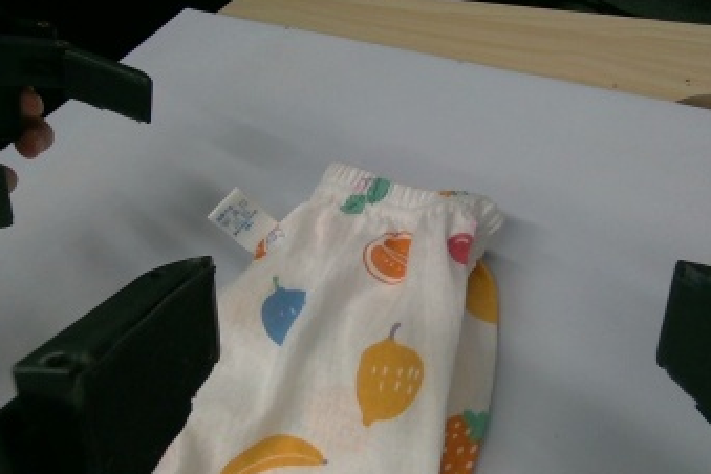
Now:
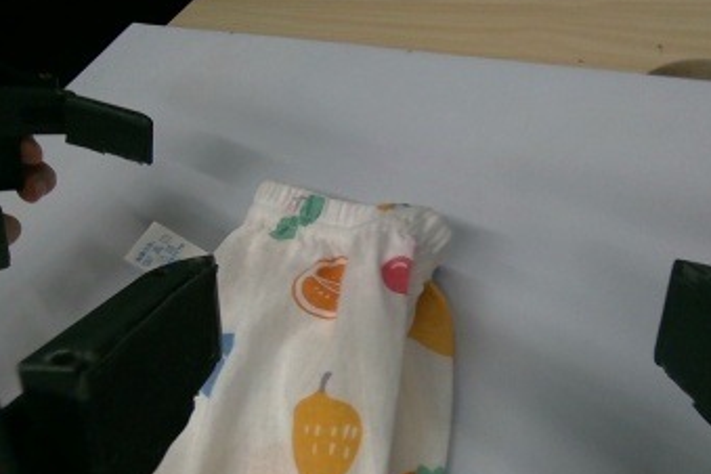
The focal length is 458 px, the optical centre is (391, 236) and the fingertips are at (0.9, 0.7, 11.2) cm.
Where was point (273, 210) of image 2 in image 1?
[343, 188]
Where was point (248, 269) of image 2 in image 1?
[317, 237]
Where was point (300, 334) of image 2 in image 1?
[366, 295]
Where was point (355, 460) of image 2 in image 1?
[416, 397]
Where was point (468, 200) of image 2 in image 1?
[514, 196]
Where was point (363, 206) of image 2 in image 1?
[426, 191]
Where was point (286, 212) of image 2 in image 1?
[355, 191]
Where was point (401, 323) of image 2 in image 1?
[462, 288]
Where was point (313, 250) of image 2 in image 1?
[379, 225]
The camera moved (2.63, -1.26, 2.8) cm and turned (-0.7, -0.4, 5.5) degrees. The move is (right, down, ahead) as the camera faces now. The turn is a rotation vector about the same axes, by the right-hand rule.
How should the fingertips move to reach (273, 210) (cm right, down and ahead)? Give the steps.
Same point in image 1: (343, 188)
Lens distortion: small
Without the rotation = (343, 188) rotated by (0.7, 0.4, -5.5) degrees = (342, 187)
Shift in x = 342 - 273 = 69 px
Pixels from centre = 342 - 391 = -49 px
Depth = (focal length × move right - pixels from centre × move ahead) / shift = (458 × 2.63 - (-49) × 2.8) / 69 = (1204.54 - (-137.2)) / 69 = 1341.74 / 69 = 19.4 cm
Right of the camera = (x - centre x) × depth / focal length = (273 - 391) × 19.4 / 458 = -5.0 cm
Down from the camera = (y - centre y) × depth / focal length = (210 - 236) × 19.4 / 458 = -1.1 cm
Offset = (right, down, depth) - fingertips = (-5.0, -1.1, 19.4) - (0.9, 0.7, 11.2) = (-5.9, -1.8, 8.2) cm
Between the fingers? no
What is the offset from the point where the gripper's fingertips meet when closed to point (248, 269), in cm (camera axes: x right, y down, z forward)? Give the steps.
Same point in image 1: (317, 237)
Lens distortion: small
Without the rotation = (317, 237) rotated by (0.7, 0.4, -5.5) degrees = (320, 238)
Shift in x = 320 - 248 = 72 px
Pixels from centre = 320 - 391 = -71 px
Depth = (focal length × move right - pixels from centre × move ahead) / shift = (458 × 2.63 - (-71) × 2.8) / 72 = (1204.54 - (-198.8)) / 72 = 1403.34 / 72 = 19.5 cm
Right of the camera = (x - centre x) × depth / focal length = (248 - 391) × 19.5 / 458 = -6.1 cm
Down from the camera = (y - centre y) × depth / focal length = (269 - 236) × 19.5 / 458 = 1.4 cm
Offset = (right, down, depth) - fingertips = (-6.1, 1.4, 19.5) - (0.9, 0.7, 11.2) = (-7.0, 0.7, 8.3) cm
Between the fingers? no
